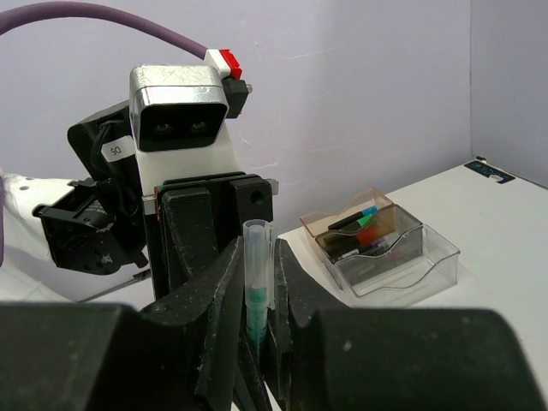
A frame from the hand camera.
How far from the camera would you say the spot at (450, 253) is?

The camera is 478 millimetres from the spot at (450, 253).

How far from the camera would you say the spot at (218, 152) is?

The camera is 196 millimetres from the spot at (218, 152).

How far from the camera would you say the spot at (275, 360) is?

The camera is 161 millimetres from the spot at (275, 360).

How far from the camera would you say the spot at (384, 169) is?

The camera is 765 millimetres from the spot at (384, 169).

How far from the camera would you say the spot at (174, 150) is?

The camera is 185 millimetres from the spot at (174, 150).

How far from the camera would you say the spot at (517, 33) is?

The camera is 571 millimetres from the spot at (517, 33).

